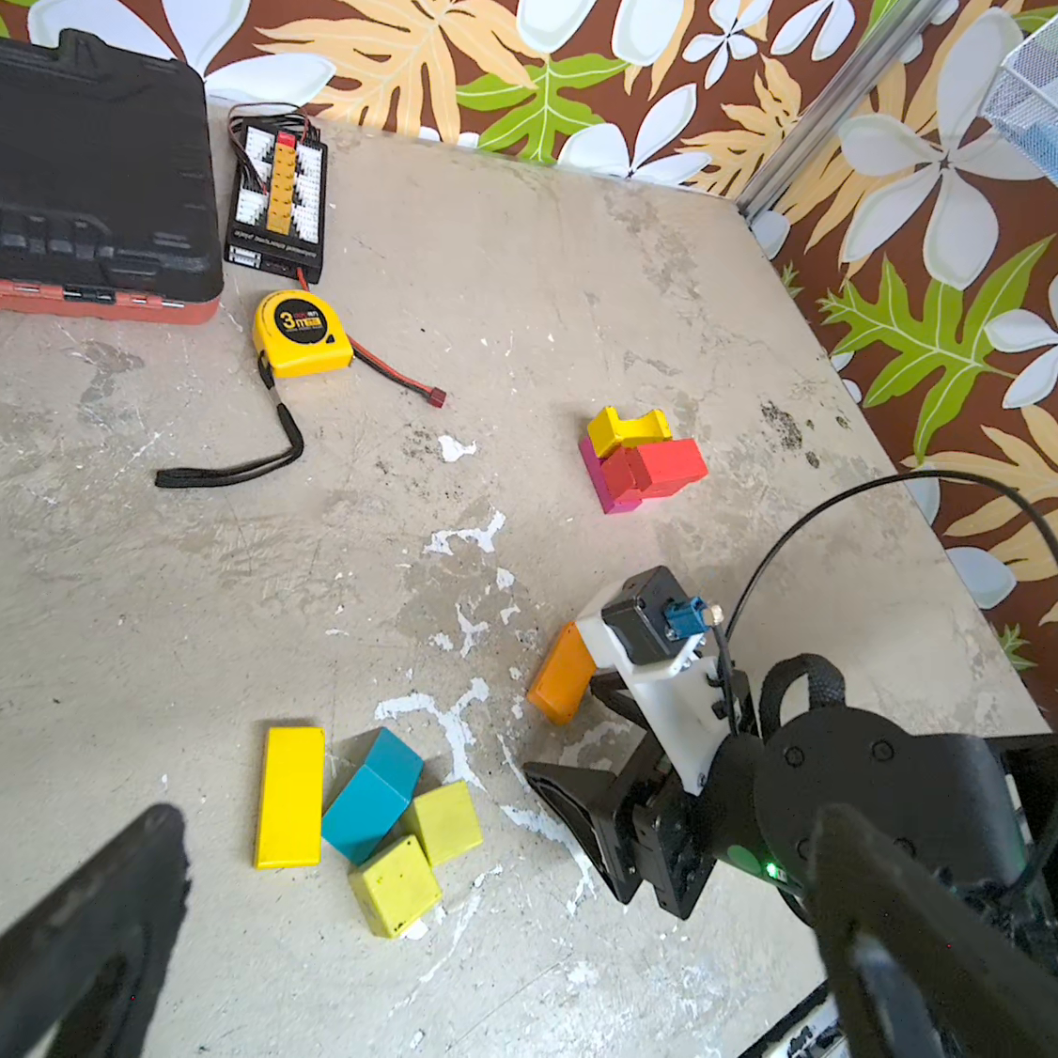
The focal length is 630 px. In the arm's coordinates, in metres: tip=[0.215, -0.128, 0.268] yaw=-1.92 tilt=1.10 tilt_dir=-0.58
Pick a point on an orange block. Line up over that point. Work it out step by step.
Orange block: pixel (561, 674)
Going straight down, the gripper lands at: (257, 914)
Gap right in the image ≈ 0.157 m
Gap up in the image ≈ 0.119 m
Image right, in the arm's axes = (cos(yaw), sin(yaw)) = (cos(-1.92), sin(-1.92)) = (-0.342, -0.940)
Image up, in the arm's axes = (-sin(yaw), cos(yaw)) = (0.940, -0.342)
Move = gap right × image right + gap up × image up = 0.157 × (-0.342, -0.940) + 0.119 × (0.940, -0.342) = (0.058, -0.188) m
New position = tip + move = (0.215, -0.128) + (0.058, -0.188) = (0.273, -0.316) m
Distance to move = √(0.058² + (-0.188)²) = 0.197 m
Lined up before moving (within 0.02 m)? 0.197 ≥ 0.02, so no
